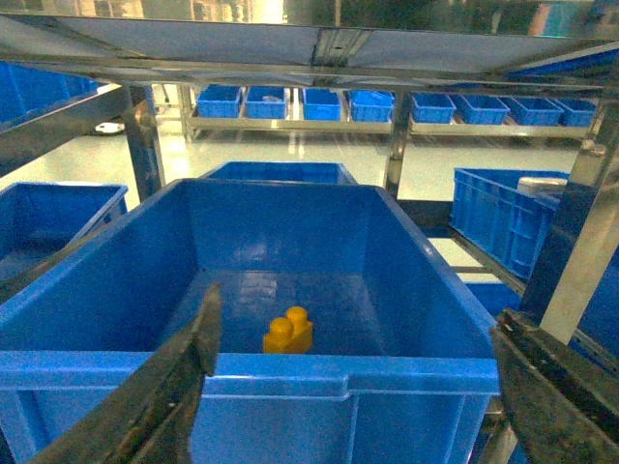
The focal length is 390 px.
(1) State the distance between the gripper fingertips and the yellow block near (289, 333). Use mm.
Solution: About 377 mm.
